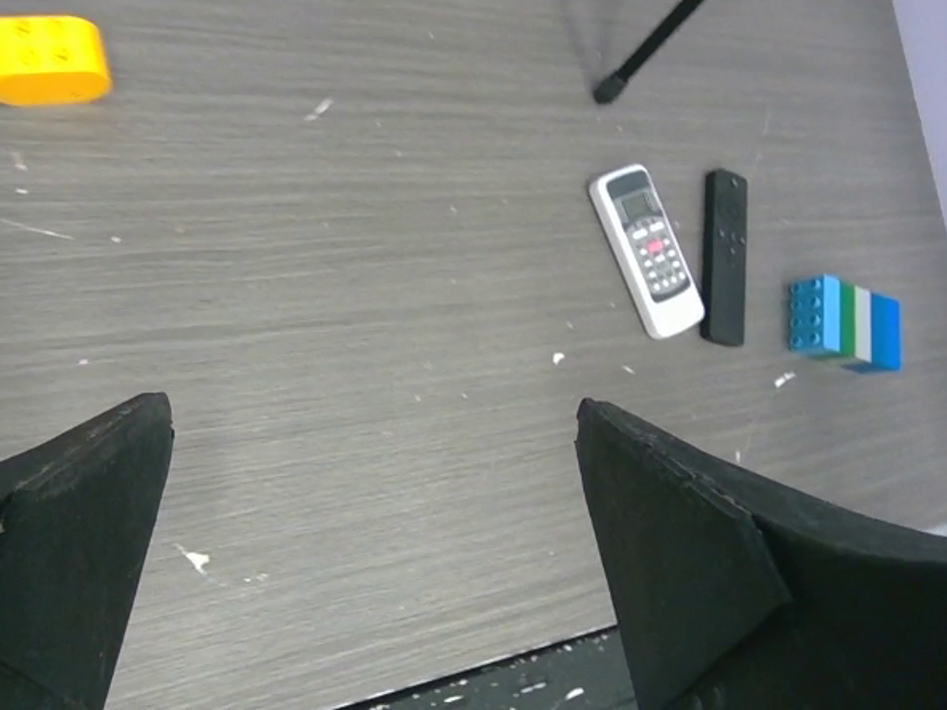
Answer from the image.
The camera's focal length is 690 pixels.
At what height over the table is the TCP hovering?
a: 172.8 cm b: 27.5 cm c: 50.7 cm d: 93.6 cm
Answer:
b
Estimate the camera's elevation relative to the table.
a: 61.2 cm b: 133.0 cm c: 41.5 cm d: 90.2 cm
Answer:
c
